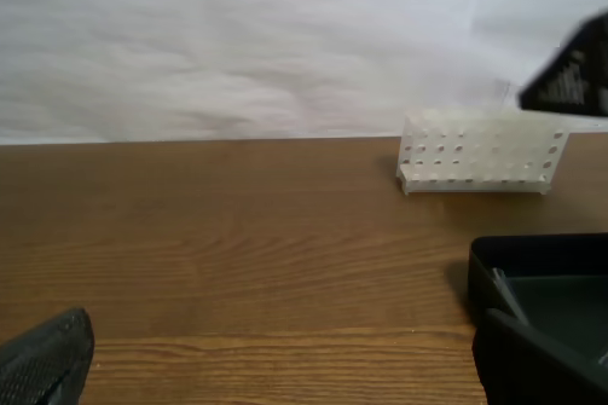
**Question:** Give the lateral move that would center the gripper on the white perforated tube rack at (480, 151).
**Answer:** It comes to 225 millimeters right.

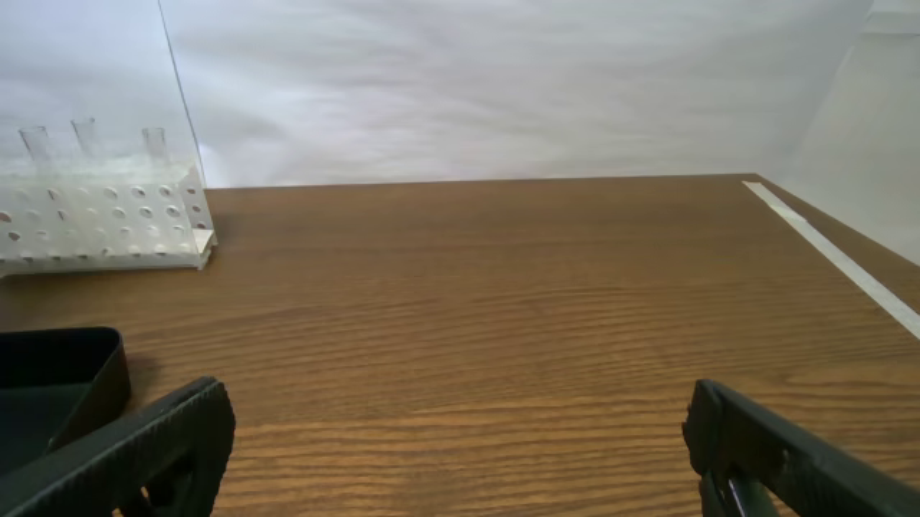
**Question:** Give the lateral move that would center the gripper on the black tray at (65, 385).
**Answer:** It comes to 275 millimeters left.

